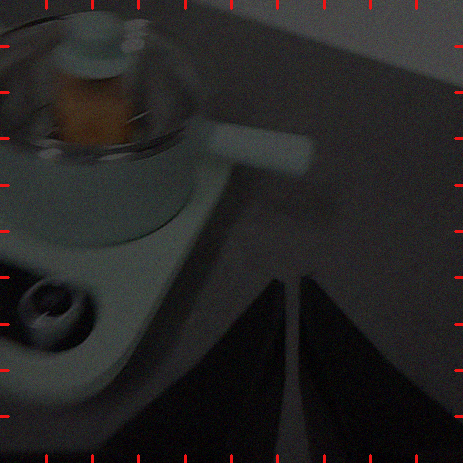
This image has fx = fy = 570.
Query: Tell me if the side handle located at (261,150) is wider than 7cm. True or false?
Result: False
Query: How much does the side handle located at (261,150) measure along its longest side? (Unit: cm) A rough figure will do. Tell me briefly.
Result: I'd guess 8cm.
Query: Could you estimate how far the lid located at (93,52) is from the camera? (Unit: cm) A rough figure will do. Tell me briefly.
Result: Looks like 36cm.
